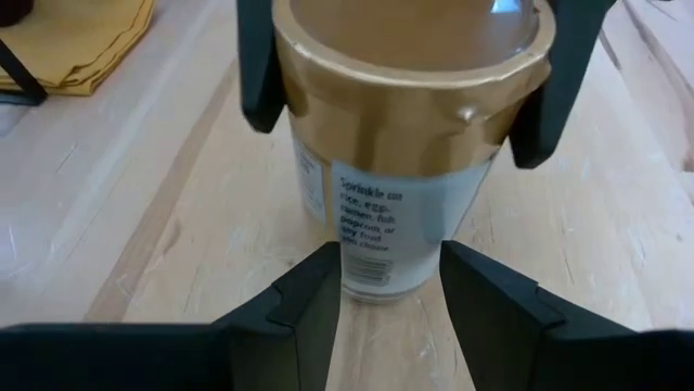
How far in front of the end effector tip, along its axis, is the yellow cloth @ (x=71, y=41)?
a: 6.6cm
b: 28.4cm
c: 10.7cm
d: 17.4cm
d

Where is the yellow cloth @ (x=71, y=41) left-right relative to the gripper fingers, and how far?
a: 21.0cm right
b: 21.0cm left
b

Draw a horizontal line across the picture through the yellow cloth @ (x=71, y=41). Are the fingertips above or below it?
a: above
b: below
b

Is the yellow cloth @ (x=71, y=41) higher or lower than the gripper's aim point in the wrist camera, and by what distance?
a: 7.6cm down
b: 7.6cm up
b

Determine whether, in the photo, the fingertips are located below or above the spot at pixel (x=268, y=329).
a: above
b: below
a

